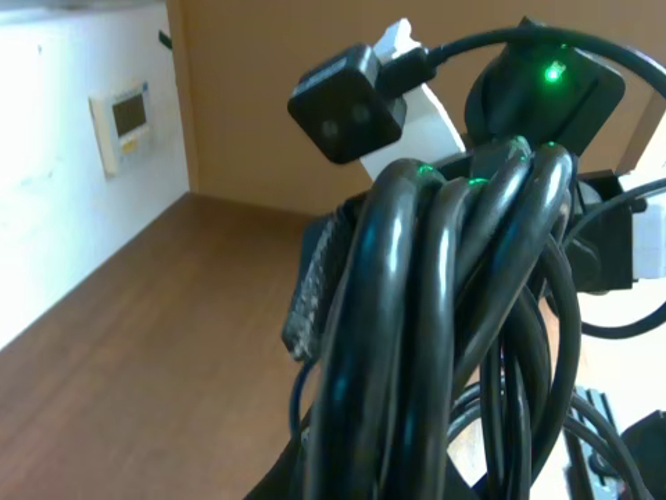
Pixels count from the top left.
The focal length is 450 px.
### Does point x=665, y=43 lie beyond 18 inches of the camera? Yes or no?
yes

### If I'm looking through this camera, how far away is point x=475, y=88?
~26.1 centimeters

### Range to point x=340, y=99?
~19.6 centimeters

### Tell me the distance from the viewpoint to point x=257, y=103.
~88.5 centimeters

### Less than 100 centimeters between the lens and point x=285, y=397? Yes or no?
yes

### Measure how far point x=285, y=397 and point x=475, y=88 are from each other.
~45.3 centimeters

